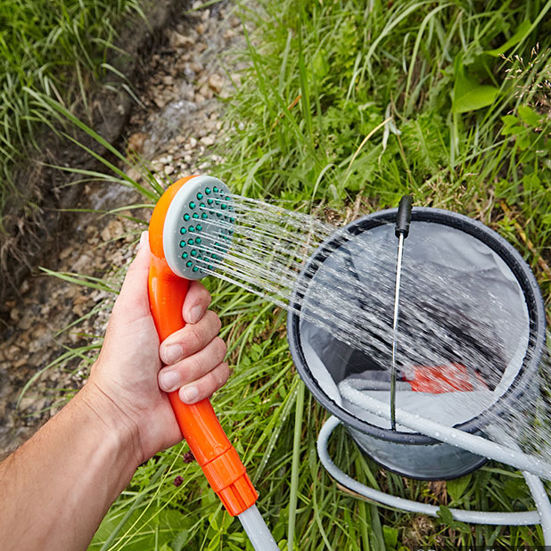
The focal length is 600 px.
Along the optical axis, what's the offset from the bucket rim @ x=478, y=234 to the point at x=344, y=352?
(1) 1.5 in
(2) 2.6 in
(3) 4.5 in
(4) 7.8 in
(3) 4.5 in
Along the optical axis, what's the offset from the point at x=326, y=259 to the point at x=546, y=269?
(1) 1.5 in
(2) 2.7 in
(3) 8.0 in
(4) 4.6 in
(4) 4.6 in
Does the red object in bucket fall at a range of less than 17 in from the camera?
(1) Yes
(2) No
(2) No
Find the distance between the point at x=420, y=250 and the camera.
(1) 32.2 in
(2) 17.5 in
(1) 32.2 in
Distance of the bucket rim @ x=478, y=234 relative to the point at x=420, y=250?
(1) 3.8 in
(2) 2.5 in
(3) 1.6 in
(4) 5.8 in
(1) 3.8 in
